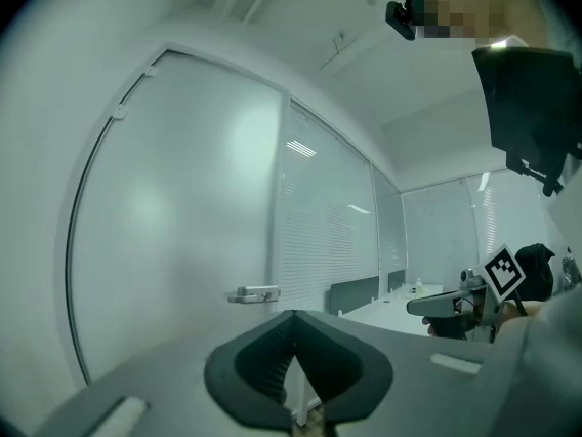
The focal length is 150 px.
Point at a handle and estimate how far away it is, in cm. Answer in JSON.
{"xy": [253, 294], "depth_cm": 58.7}
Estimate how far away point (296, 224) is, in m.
0.868
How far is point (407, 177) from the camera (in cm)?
220.2
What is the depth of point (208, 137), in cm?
59.2
